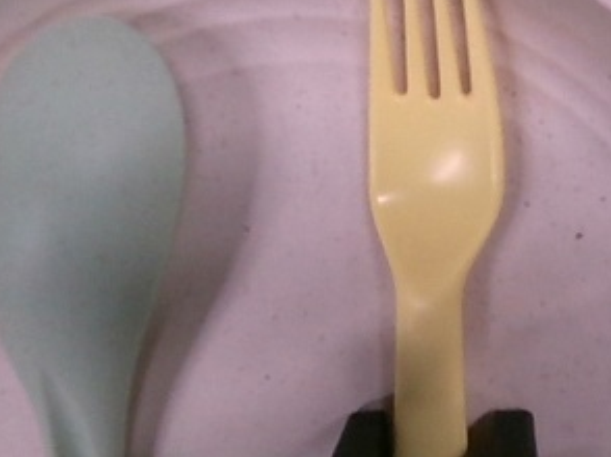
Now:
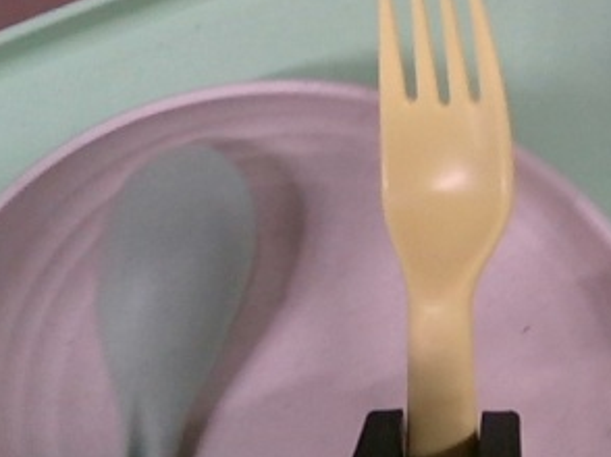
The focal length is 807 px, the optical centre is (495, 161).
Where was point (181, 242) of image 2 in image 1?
[79, 146]
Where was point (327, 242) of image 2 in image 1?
[294, 144]
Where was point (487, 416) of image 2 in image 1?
on the gripper
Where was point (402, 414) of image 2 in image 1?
on the gripper
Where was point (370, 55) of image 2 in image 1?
out of view
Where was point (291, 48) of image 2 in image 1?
out of view
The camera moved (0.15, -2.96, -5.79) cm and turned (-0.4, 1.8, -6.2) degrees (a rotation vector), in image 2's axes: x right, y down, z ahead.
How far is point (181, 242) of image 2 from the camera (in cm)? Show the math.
In image 1: (79, 146)
Lens distortion: small
Corrected for the turn = (79, 146) rotated by (0.4, -1.8, 6.2) degrees = (51, 93)
Shift in y = 93 − 242 = -149 px
Pixels from centre = 93 − 161 = -68 px
Depth = (focal length × move down − pixels from centre × move ahead) / shift = (807 × (-2.96) − (-68) × (-5.79)) / (-149) = (-2388.72 − 393.72) / (-149) = -2782.44 / (-149) = 18.7 cm
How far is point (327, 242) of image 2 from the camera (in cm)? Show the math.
In image 1: (294, 144)
Lens distortion: small
Corrected for the turn = (294, 144) rotated by (0.4, -1.8, 6.2) degrees = (270, 115)
Shift in y = 115 − 242 = -127 px
Pixels from centre = 115 − 161 = -46 px
Depth = (focal length × move down − pixels from centre × move ahead) / shift = (807 × (-2.96) − (-46) × (-5.79)) / (-127) = (-2388.72 − 266.34) / (-127) = -2655.06 / (-127) = 20.9 cm
